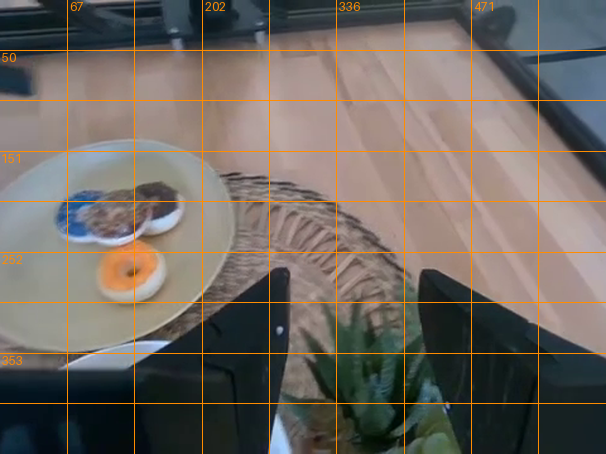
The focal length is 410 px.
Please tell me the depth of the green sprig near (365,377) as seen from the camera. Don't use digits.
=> Eight inches.
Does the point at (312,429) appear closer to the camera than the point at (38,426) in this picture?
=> No.
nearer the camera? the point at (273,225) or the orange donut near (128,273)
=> The orange donut near (128,273).
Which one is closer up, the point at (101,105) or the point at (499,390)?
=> The point at (499,390).
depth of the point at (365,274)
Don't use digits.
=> Fourteen inches.
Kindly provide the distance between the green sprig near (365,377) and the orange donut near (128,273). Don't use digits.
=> Eight inches.
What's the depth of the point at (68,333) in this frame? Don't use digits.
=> Twelve inches.
